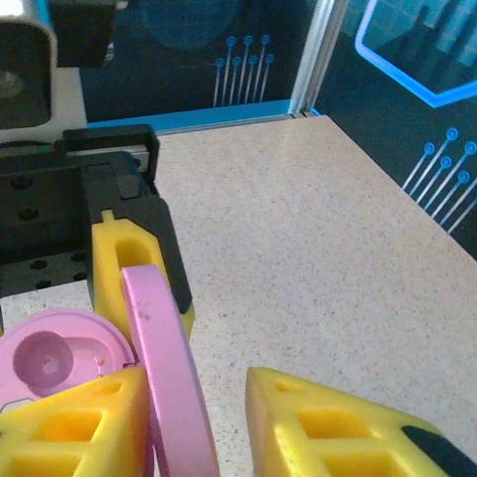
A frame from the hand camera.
Distance from the end of the fingers to the raised lid at x=164, y=357, please. Don't use digits.
Three centimetres.

